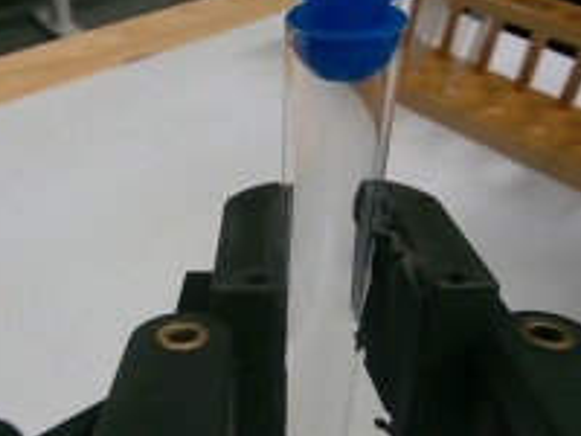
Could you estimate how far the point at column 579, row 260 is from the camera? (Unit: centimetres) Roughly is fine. 33
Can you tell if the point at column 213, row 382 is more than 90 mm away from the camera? No
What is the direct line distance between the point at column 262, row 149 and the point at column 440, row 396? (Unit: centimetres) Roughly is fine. 30
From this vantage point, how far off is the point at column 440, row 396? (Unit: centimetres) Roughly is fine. 8
